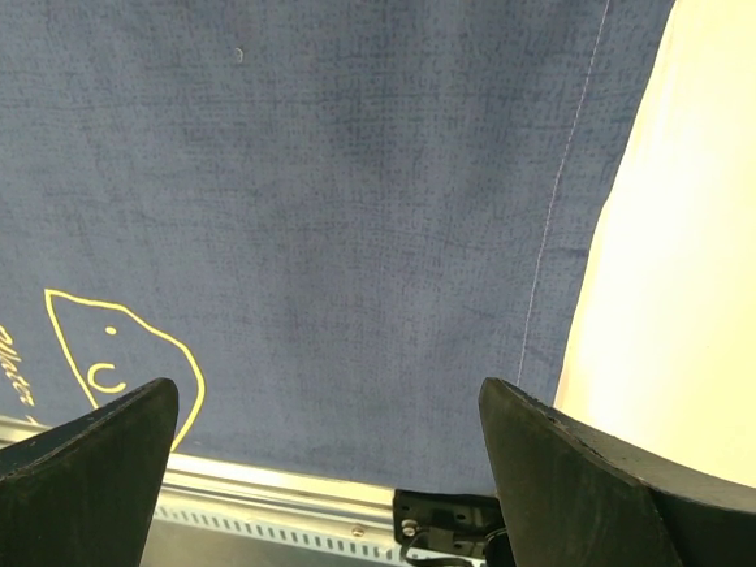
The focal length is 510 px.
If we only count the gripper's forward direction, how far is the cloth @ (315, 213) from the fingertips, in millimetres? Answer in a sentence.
Depth-wise, along the approach, the cloth @ (315, 213) lies in front of the fingers by 117 millimetres.
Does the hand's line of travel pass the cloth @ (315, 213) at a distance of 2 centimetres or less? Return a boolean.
false
